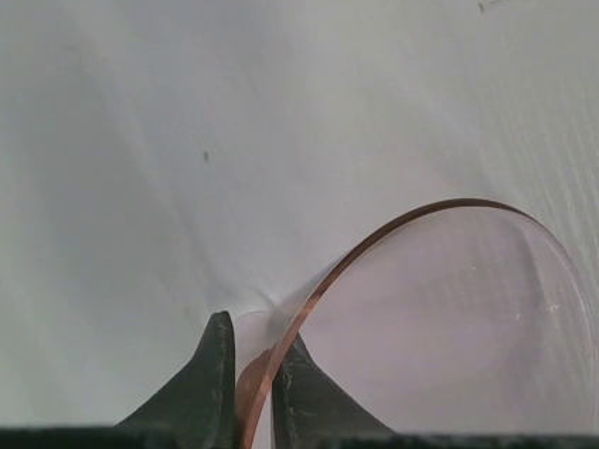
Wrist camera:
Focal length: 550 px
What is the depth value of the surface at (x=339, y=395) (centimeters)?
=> It's 9.2 centimeters away.
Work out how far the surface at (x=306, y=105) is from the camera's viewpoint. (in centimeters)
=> Roughly 18.9 centimeters.
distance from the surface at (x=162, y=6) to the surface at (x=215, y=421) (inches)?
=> Roughly 6.3 inches in a straight line.
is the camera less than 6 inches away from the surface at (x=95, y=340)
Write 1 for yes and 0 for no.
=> 0
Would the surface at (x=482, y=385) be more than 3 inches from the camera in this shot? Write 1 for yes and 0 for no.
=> 1
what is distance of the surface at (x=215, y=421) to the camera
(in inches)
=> 3.1 inches or so.
